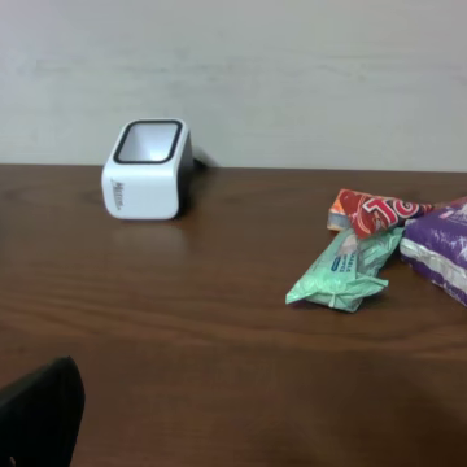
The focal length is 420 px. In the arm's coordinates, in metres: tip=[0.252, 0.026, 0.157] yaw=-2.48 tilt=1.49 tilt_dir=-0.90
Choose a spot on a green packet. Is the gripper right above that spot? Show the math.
Green packet: at (339, 280)
Spot straight below the gripper: below the image
Gap right in the image: about 0.042 m
Gap up in the image: about 0.212 m
Image right, in the arm's axes = (cos(yaw), sin(yaw)) = (cos(-2.48), sin(-2.48)) = (-0.789, -0.614)
Image up, in the arm's axes = (-sin(yaw), cos(yaw)) = (0.614, -0.789)
Move = gap right * image right + gap up * image up = 0.042 * (-0.789, -0.614) + 0.212 * (0.614, -0.789) = (0.097, -0.193) m
Goal = tip + move = (0.252, 0.026) + (0.097, -0.193) = (0.349, -0.167) m
Distance to move = sqrt(0.097^2 + (-0.193)^2) = 0.216 m
Lined up (within 0.02 m)? 0.216 >= 0.02, so no
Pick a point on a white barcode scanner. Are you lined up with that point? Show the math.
White barcode scanner: at (148, 169)
Spot straight below the gripper: below the image
Gap right in the image: about -0.157 m
Gap up in the image: about 0.385 m
Image right, in the arm's axes = (cos(yaw), sin(yaw)) = (cos(-2.48), sin(-2.48)) = (-0.789, -0.614)
Image up, in the arm's axes = (-sin(yaw), cos(yaw)) = (0.614, -0.789)
Move = gap right * image right + gap up * image up = -0.157 * (-0.789, -0.614) + 0.385 * (0.614, -0.789) = (0.360, -0.207) m
Goal = tip + move = (0.252, 0.026) + (0.360, -0.207) = (0.612, -0.181) m
Distance to move = sqrt(0.360^2 + (-0.207)^2) = 0.415 m
Lined up (within 0.02 m)? 0.415 >= 0.02, so no
